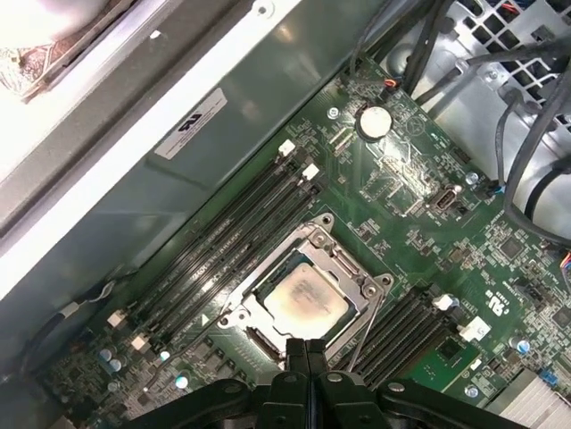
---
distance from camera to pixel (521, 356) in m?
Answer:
0.233 m
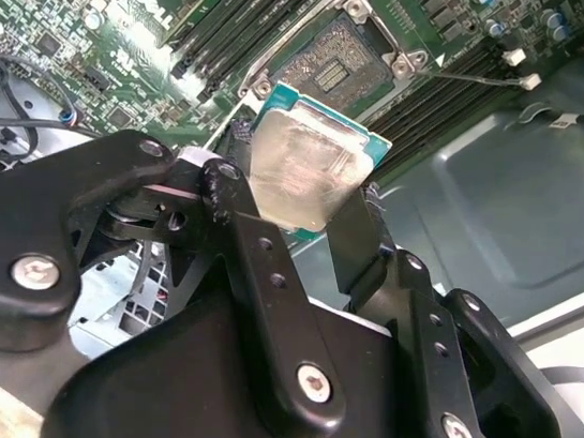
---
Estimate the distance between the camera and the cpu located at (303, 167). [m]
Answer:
0.145 m
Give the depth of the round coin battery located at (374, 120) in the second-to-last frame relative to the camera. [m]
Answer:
0.225 m
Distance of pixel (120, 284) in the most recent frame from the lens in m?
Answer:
0.252 m
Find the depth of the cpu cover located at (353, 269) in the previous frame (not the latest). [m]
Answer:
0.225 m
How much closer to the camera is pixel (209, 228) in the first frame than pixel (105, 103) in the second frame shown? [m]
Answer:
0.041 m
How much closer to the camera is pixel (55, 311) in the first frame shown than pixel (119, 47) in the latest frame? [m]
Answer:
0.070 m
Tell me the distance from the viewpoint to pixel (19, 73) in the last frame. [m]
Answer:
0.254 m
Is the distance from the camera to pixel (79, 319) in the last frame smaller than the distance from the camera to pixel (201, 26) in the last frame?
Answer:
no
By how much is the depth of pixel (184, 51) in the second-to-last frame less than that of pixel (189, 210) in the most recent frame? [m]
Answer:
0.025 m
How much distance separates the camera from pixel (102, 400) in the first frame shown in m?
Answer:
0.230 m
